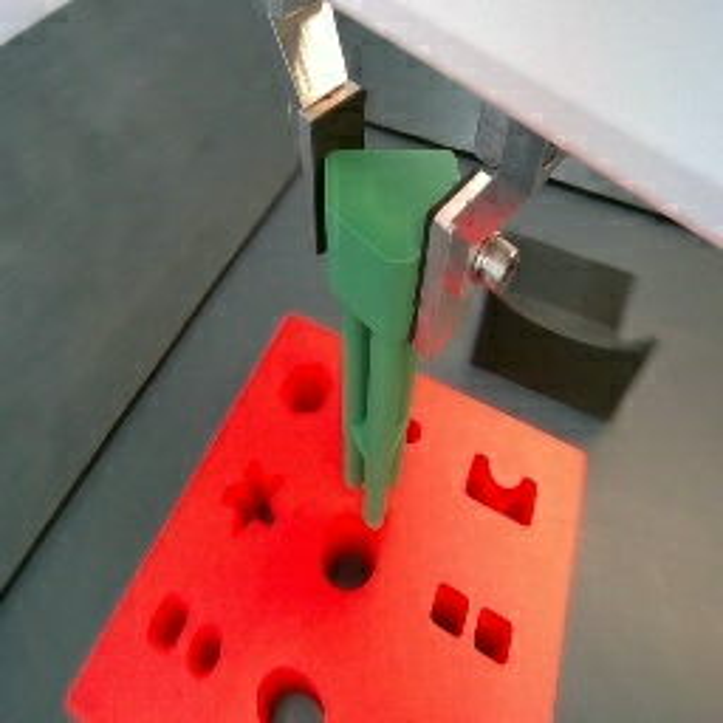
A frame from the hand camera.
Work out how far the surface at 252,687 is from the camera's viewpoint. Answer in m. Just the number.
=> 0.23
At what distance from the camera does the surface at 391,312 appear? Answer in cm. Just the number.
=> 13
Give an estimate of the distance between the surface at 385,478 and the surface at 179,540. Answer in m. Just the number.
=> 0.14
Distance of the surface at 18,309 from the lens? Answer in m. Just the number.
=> 0.31
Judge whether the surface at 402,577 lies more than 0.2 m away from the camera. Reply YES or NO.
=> YES.
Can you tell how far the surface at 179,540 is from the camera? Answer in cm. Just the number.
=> 27
